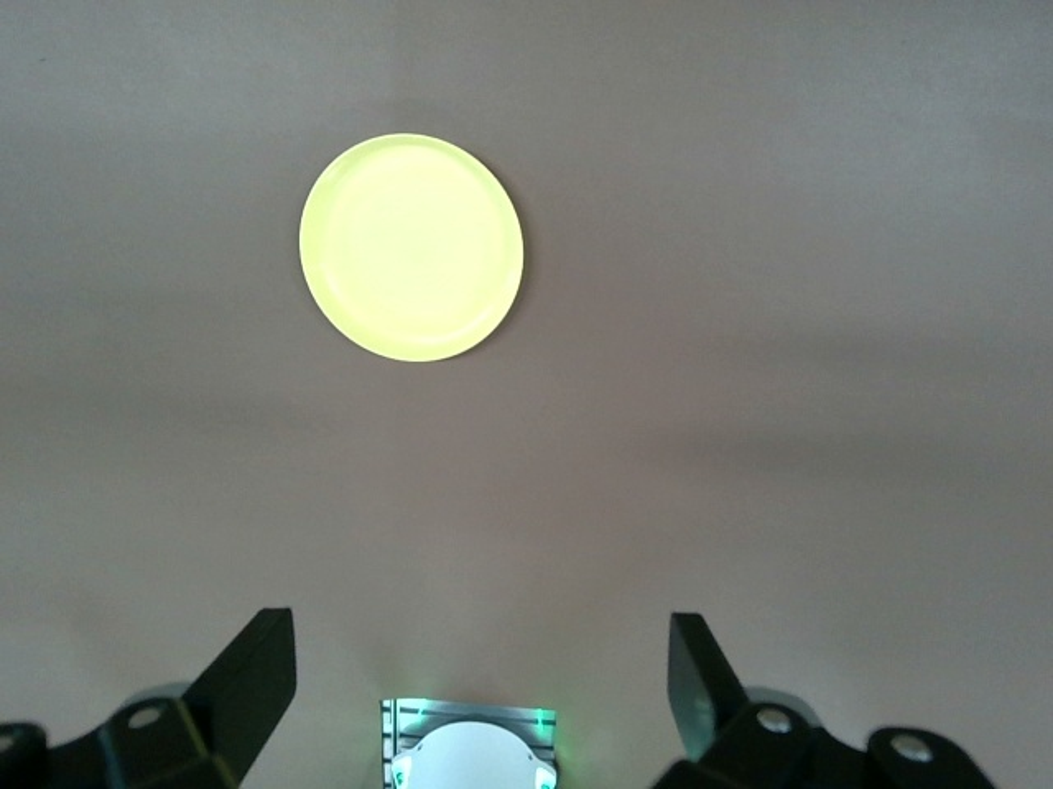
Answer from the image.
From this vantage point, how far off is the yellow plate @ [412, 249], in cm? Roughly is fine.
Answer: approx. 54 centimeters
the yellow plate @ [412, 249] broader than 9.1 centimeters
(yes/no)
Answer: yes
